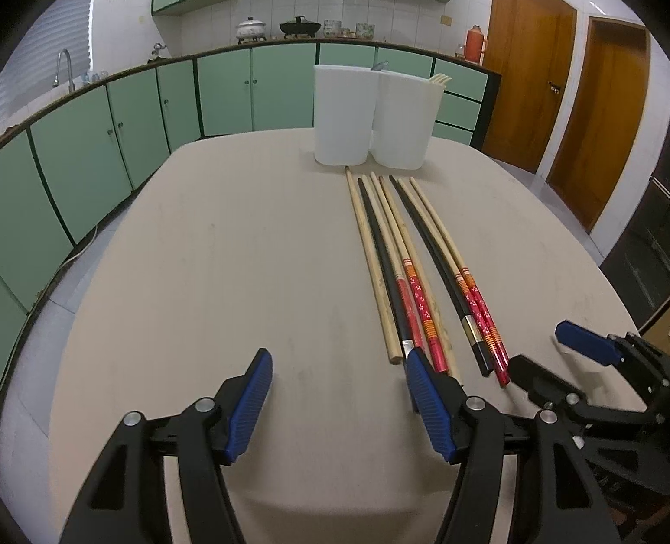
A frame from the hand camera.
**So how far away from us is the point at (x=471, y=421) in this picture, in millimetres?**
65 mm.

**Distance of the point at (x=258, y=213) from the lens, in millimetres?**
225 mm.

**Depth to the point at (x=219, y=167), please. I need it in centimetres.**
29.2 cm.

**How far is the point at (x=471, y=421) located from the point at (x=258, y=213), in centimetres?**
21.7 cm.

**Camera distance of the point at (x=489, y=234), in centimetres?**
23.0 cm.

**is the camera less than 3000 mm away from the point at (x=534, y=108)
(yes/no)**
Yes.

